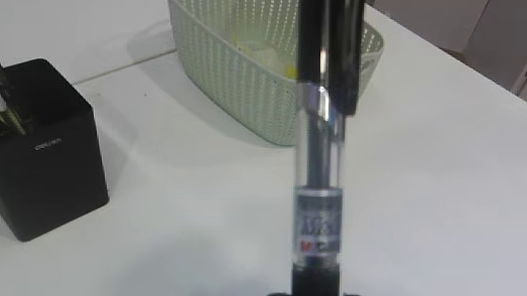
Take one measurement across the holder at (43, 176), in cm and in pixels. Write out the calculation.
Real span ≈ 12.6 cm
Opposite edges: (21, 63), (52, 229)
Apparent span = √((52 − 21)² + (229 − 63)²) = 169 px
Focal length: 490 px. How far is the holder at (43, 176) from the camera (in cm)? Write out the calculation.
Depth = focal length × real span / apparent span = 490 × 12.6 / 169 = 36.5 cm
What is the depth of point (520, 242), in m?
0.477
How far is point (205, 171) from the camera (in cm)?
46.6
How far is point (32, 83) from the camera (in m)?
0.363
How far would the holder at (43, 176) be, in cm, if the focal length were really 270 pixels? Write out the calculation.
Depth = focal length × real span / apparent span = 270 × 12.6 / 169 = 20.1 cm
